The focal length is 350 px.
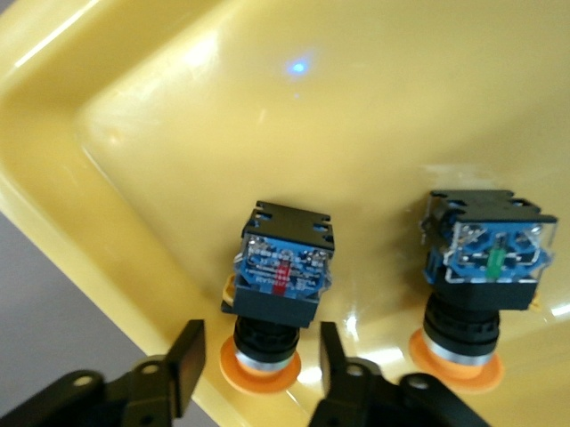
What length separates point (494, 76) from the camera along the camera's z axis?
0.12m

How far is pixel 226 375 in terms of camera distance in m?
0.15

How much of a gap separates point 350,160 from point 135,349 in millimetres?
158

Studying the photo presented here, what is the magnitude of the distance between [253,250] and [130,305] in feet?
0.20

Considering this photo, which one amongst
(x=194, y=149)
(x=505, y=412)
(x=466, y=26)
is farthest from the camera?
(x=505, y=412)

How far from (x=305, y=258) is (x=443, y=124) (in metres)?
0.07

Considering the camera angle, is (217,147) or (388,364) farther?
(388,364)

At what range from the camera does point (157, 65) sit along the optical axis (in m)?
0.12

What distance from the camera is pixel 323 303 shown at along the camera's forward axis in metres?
0.17

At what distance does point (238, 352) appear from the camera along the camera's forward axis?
0.476 feet

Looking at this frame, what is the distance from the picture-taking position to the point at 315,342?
0.18 meters

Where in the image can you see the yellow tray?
(169, 134)

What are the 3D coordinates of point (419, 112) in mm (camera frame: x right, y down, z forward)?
(48, -38, 126)

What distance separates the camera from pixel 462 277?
11.9cm

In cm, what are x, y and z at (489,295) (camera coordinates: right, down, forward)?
(7.1, 2.9, 12.1)

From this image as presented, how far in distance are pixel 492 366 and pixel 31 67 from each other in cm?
20.0

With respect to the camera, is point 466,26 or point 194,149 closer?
point 466,26

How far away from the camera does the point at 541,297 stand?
15.8cm
